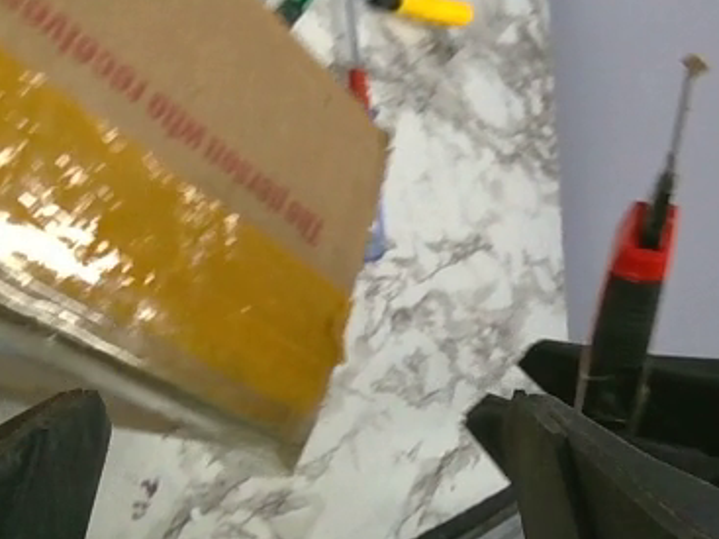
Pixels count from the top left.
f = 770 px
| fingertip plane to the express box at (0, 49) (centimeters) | 7.0 |
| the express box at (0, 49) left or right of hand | left |
